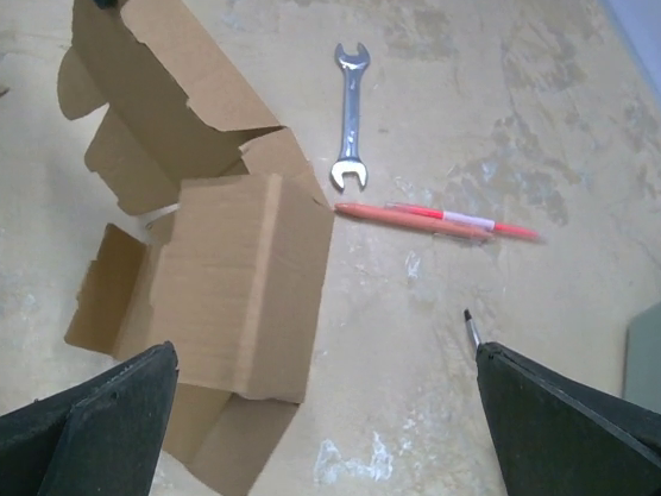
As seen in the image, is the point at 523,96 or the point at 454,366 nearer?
the point at 454,366

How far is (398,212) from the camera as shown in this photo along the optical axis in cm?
45.6

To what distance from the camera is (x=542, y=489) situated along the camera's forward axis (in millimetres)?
103

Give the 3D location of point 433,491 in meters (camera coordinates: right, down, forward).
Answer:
(0.075, 0.178, 0.376)

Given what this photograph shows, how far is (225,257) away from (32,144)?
0.326 m

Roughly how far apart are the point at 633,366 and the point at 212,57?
0.403 meters

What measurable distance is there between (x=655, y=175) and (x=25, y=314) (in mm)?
599

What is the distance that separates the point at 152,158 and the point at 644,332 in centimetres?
41.2

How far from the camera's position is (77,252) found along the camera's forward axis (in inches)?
15.90

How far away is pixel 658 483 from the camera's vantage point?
0.218 feet

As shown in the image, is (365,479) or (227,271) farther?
(365,479)

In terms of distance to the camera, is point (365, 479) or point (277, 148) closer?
point (277, 148)

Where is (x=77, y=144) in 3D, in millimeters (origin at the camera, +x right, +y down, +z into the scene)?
(-216, -88, 441)

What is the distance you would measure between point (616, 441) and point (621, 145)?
21.76 inches

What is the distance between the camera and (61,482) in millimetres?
84

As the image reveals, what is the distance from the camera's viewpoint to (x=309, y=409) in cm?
38.5

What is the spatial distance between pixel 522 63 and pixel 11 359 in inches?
22.04

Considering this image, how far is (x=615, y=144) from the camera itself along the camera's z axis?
541 millimetres

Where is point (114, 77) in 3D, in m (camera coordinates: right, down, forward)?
(-0.139, -0.110, 0.332)

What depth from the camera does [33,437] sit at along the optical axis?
78 millimetres

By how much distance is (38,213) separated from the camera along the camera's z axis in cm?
41.1

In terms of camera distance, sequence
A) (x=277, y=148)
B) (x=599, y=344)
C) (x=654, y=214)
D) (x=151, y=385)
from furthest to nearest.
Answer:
(x=654, y=214) > (x=599, y=344) > (x=277, y=148) > (x=151, y=385)

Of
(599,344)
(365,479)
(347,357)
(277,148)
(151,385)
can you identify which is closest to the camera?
(151,385)
